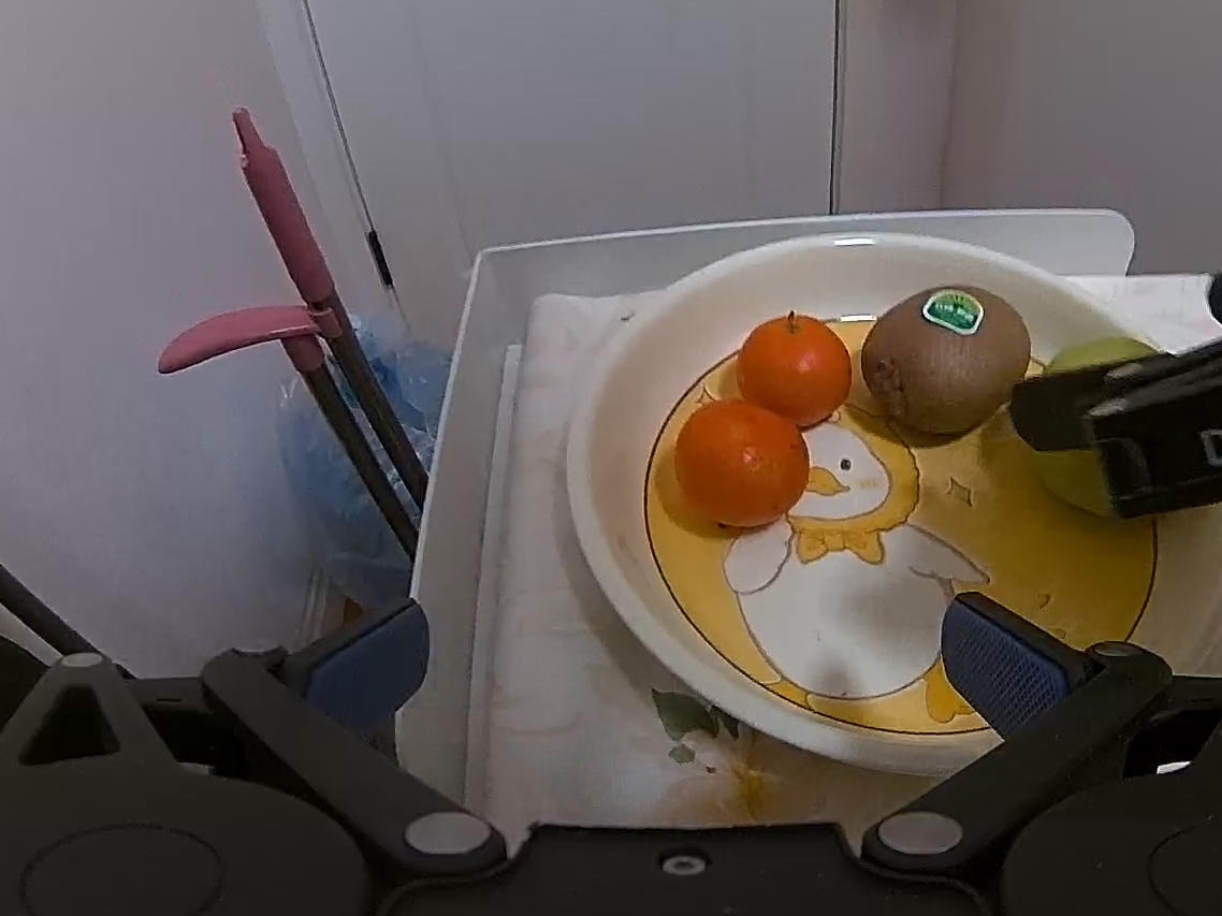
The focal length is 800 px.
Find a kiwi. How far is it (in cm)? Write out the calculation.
Pixel: (949, 352)
Edges: (905, 300), (990, 415)
Span in the image = sqrt((990 - 905)^2 + (415 - 300)^2) = 143 px
Real span ≈ 4.5 cm
Depth = focal length * real span / span in the image = 800 * 4.5 / 143 = 25.2 cm
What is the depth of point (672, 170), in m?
1.22
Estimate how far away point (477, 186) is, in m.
1.20
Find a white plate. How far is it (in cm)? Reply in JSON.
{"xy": [830, 275], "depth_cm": 29.0}
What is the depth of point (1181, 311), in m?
0.30
